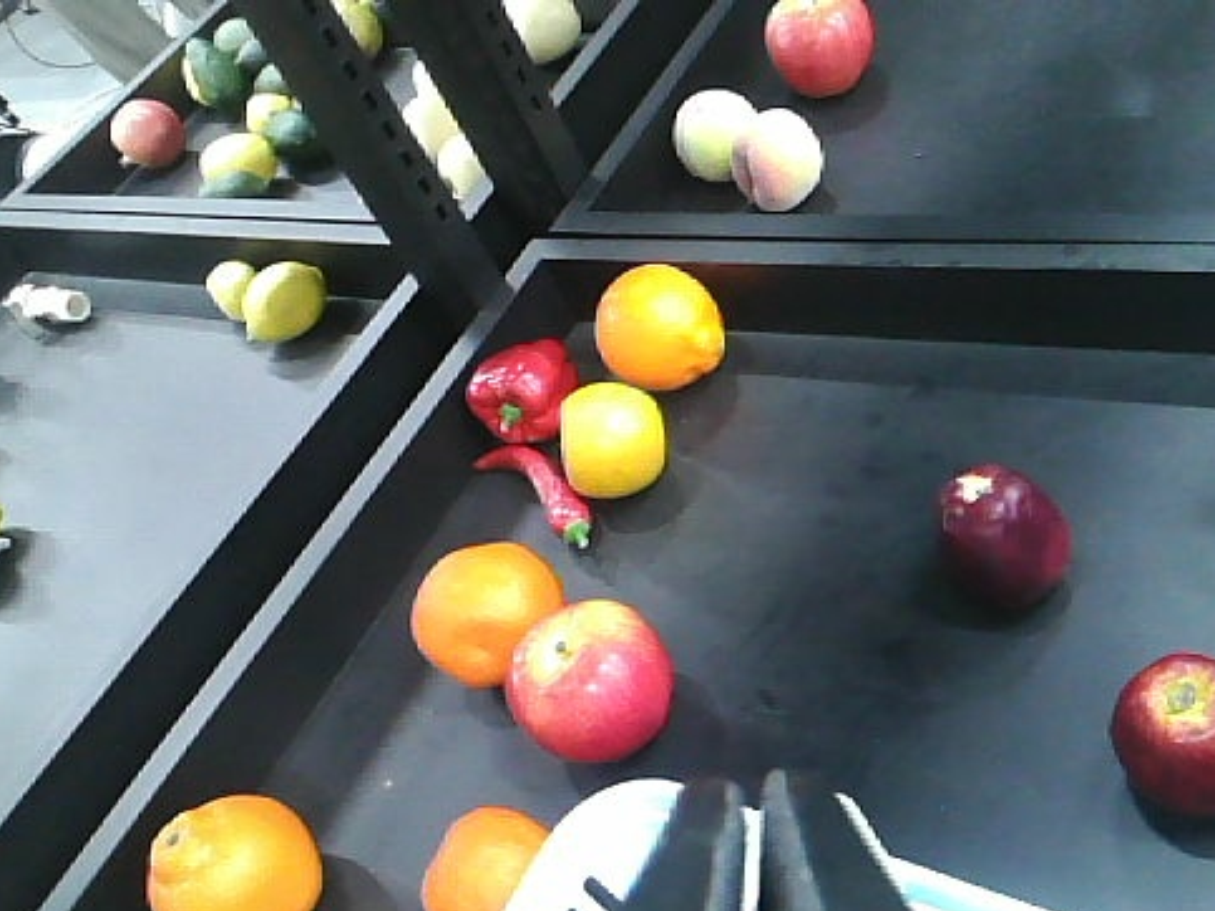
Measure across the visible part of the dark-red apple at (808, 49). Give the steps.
True span ~ 9.3 cm
Endpoints: (768, 49), (871, 49)
Span in the image = 871 - 768 = 103 px
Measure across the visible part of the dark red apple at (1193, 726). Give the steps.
True span ~ 7.7 cm
Endpoints: (1193, 653), (1193, 816)
Span in the image = 816 - 653 = 163 px
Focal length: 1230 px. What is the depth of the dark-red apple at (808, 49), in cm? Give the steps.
Distance from the camera = focal length * true span / span in the image = 1230 * 9.3 / 103 = 111.1 cm
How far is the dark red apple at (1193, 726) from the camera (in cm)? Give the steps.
Distance from the camera = focal length * true span / span in the image = 1230 * 7.7 / 163 = 58.1 cm
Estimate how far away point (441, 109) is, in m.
1.22
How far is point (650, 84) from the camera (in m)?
1.27
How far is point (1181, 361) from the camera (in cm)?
80.9
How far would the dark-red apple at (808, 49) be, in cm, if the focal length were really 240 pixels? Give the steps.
Distance from the camera = focal length * true span / span in the image = 240 * 9.3 / 103 = 21.7 cm
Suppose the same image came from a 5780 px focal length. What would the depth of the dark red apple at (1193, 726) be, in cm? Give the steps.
Distance from the camera = focal length * true span / span in the image = 5780 * 7.7 / 163 = 273.0 cm
